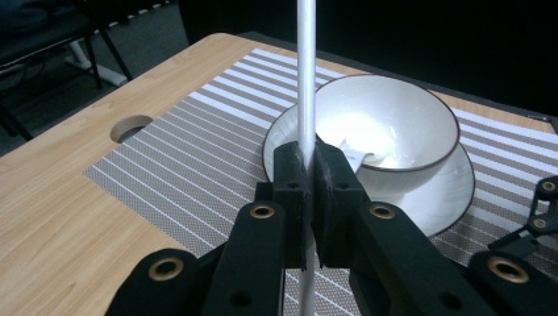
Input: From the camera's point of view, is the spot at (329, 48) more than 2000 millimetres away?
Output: no
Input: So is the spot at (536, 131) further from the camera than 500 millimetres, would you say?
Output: no
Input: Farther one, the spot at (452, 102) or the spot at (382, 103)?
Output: the spot at (452, 102)
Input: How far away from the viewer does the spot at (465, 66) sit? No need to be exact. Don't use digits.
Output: one thousand ninety-four millimetres
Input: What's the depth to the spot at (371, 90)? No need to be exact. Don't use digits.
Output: two hundred fifty-seven millimetres
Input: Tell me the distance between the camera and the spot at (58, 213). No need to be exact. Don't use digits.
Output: two hundred fifty-three millimetres
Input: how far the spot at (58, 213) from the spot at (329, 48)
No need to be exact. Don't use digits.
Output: one thousand three hundred thirty-nine millimetres
